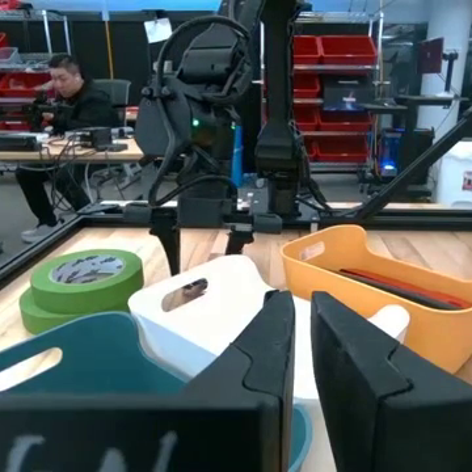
- The green tape roll at column 85, row 282 — depth?
A: 45.0 centimetres B: 27.2 centimetres C: 74.7 centimetres
- A
- distance left right from fingers to the green tape roll at column 85, row 282?
A: 20.3 centimetres to the left B: 20.3 centimetres to the right
- A
